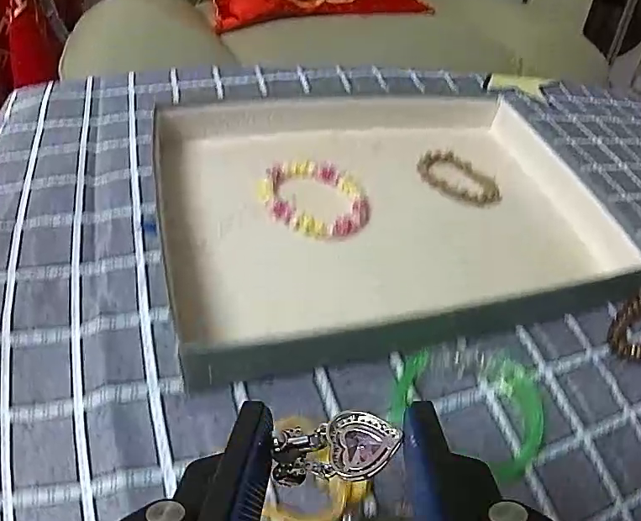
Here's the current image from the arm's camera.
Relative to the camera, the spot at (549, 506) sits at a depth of 20.1 centimetres.
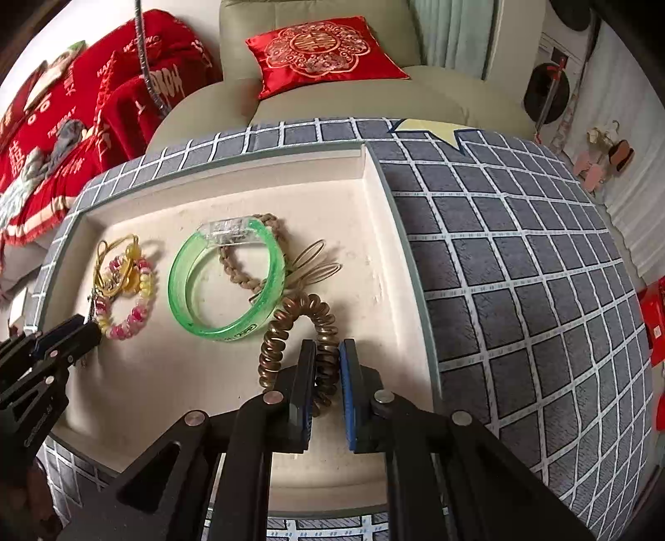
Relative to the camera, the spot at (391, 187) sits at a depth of 18.7 centimetres.
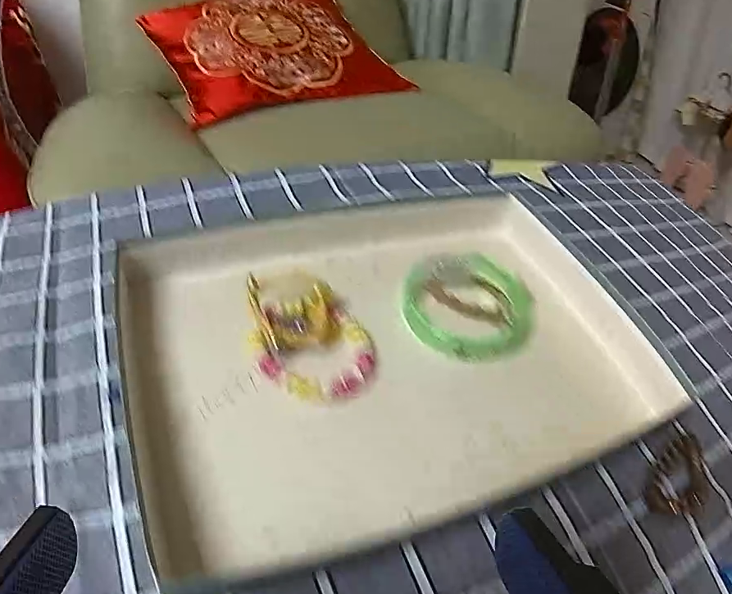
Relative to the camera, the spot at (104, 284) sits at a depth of 29.7 centimetres.
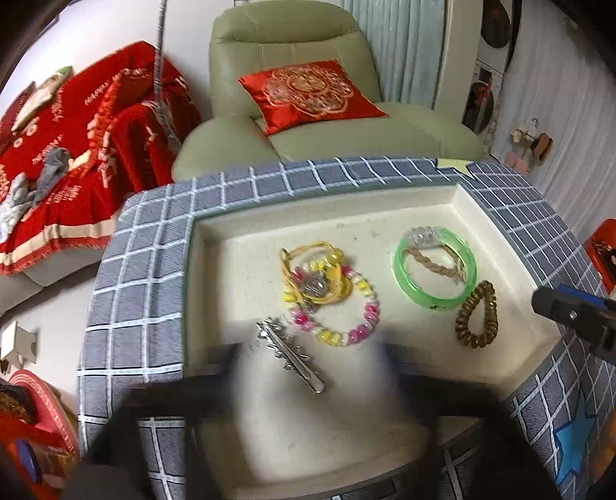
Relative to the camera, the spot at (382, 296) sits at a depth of 17.4 centimetres.
